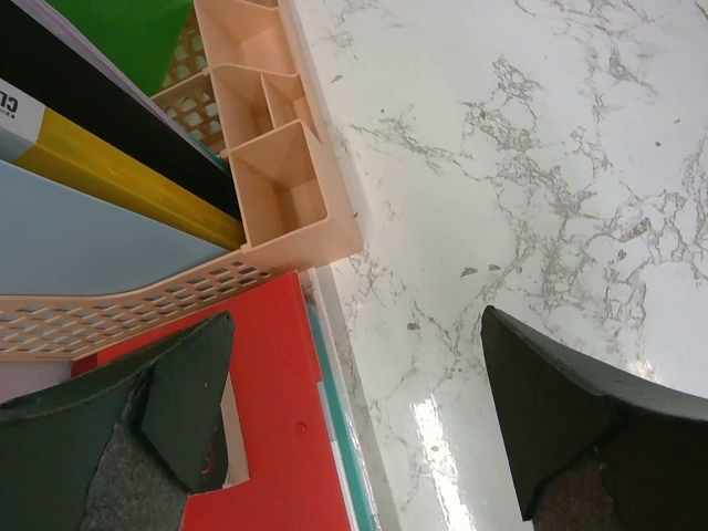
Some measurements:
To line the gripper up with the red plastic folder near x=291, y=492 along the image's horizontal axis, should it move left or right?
left

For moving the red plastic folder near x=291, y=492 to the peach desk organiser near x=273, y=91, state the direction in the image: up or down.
up

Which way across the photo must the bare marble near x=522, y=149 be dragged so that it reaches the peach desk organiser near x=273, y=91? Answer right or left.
left

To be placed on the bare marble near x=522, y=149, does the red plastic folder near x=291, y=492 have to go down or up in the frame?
up

